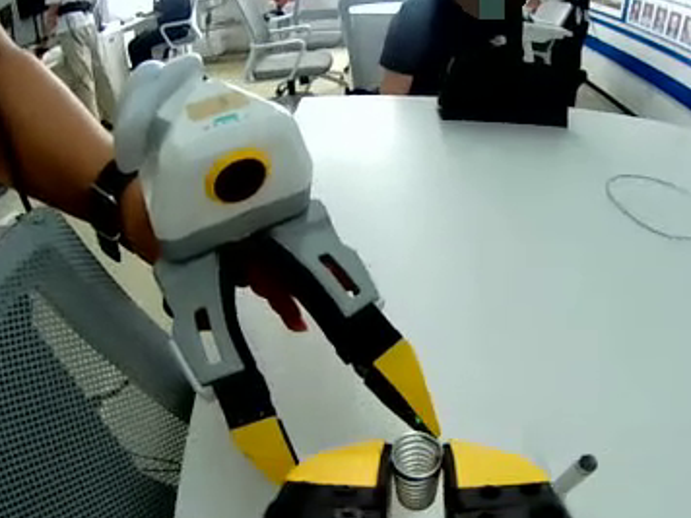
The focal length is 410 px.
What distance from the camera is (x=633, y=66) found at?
8.289 ft

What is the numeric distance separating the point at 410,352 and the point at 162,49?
391.4 centimetres

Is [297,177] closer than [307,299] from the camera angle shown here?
Yes

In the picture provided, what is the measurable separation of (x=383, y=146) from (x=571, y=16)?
7.021 feet

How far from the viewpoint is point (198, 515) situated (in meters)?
0.204

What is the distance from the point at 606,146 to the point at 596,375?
1.564ft

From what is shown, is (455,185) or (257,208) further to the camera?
(455,185)

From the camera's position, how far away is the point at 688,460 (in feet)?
0.610

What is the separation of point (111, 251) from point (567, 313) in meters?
0.354

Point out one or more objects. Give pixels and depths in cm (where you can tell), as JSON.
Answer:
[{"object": "grey mesh chair", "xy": [22, 412]}, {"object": "pin", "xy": [569, 474], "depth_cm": 16.7}, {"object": "spring", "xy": [414, 470], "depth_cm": 10.8}]

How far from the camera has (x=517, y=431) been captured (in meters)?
0.233

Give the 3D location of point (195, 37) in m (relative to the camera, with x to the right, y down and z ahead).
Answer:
(-1.549, -2.092, 3.374)

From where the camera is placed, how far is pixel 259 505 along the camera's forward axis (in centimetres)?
21.0

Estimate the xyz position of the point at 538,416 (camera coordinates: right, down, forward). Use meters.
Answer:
(0.126, 0.108, 0.240)

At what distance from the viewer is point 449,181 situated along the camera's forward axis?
0.473 meters

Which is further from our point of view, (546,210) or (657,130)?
(657,130)

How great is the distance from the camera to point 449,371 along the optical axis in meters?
0.276

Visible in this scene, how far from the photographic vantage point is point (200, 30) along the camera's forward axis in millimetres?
3816
